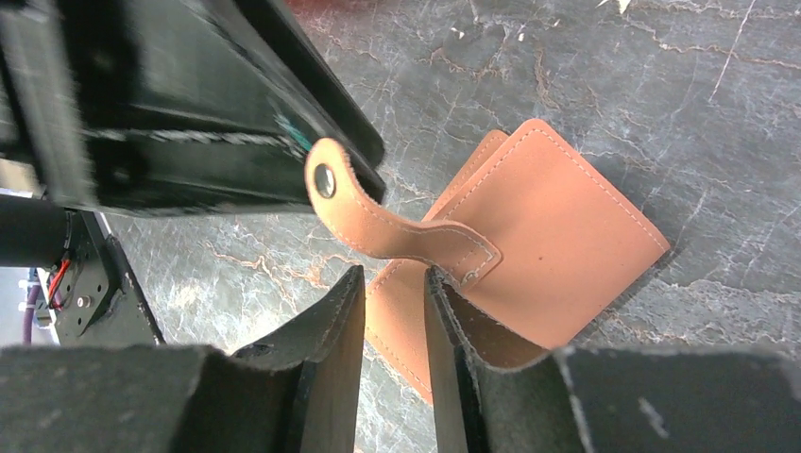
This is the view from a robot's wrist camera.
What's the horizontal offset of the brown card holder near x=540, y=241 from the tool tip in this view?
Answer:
right by 5.1 cm
